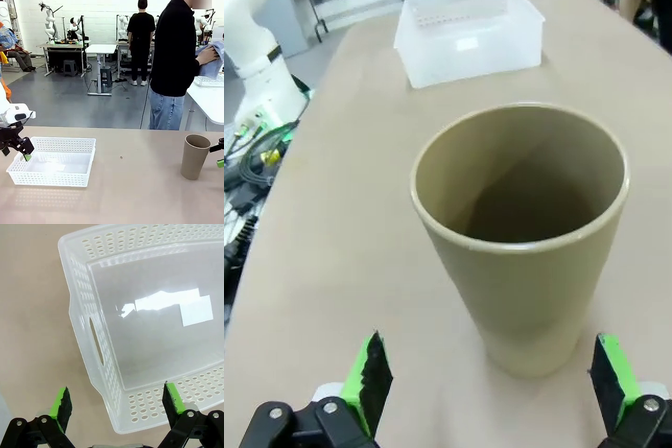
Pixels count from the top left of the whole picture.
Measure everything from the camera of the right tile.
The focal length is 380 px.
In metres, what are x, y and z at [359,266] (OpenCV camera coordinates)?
(-0.080, 0.038, 0.335)

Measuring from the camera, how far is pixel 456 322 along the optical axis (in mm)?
279

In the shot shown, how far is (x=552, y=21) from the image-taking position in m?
0.63

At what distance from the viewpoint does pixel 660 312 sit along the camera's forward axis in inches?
9.61

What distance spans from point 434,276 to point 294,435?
0.747 ft

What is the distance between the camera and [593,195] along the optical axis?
17.3 cm

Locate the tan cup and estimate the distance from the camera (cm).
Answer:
(527, 280), 13.1 cm

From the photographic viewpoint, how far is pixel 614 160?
144 millimetres

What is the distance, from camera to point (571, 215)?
199 mm

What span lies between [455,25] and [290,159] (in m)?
0.43

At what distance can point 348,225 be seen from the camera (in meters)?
0.37

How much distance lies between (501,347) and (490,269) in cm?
8.7

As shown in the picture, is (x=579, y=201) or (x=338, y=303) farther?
(x=338, y=303)

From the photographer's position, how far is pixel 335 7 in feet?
11.05

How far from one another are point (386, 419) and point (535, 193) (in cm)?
18.1

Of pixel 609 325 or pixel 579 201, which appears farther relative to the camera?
pixel 609 325

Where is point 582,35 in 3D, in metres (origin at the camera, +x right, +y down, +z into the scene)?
(0.222, -0.323, 0.564)

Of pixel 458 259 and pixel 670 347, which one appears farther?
pixel 670 347
